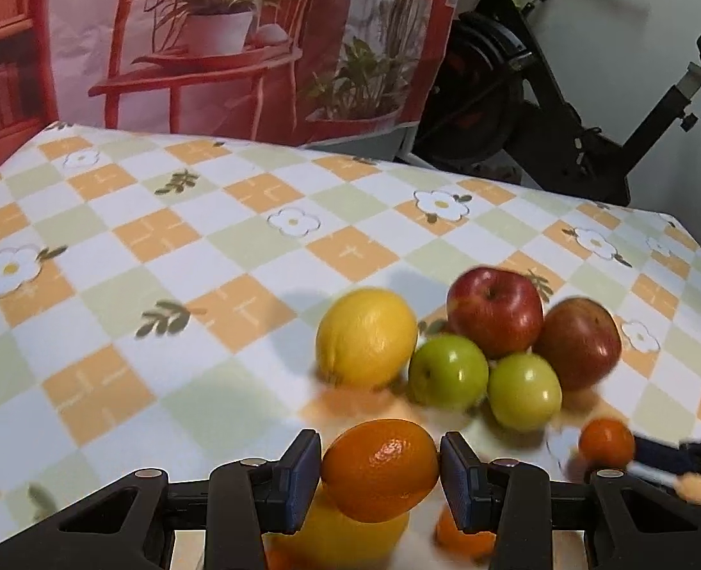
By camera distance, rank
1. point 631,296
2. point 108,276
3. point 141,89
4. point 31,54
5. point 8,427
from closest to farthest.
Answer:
point 8,427
point 108,276
point 631,296
point 31,54
point 141,89

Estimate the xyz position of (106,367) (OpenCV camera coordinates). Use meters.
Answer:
(-0.148, 0.047, 0.260)

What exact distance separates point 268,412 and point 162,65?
28.41 inches

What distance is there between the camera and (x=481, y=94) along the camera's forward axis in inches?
50.59

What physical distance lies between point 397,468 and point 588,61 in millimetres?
1554

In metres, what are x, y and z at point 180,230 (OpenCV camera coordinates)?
(-0.137, -0.046, 0.369)

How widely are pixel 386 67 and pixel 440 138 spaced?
384 mm

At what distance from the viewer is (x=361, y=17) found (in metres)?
0.98

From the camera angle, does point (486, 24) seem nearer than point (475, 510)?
No

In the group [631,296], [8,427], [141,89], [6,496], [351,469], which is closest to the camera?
[351,469]

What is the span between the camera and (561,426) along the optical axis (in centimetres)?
28.5

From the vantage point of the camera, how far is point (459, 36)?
1.26 m

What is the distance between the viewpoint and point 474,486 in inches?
3.98

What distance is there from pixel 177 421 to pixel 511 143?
134.7 centimetres

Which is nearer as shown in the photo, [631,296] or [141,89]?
[631,296]

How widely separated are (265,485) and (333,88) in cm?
110.0

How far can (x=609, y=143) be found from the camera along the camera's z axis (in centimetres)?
110.5

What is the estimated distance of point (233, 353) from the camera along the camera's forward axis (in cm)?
28.7

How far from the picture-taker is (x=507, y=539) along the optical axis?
6.8 cm

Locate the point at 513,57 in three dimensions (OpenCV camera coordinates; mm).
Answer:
(441, -644, 1174)

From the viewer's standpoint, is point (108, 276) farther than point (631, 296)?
No

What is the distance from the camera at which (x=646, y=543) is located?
0.189 ft

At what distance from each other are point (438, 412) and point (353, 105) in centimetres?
102.5
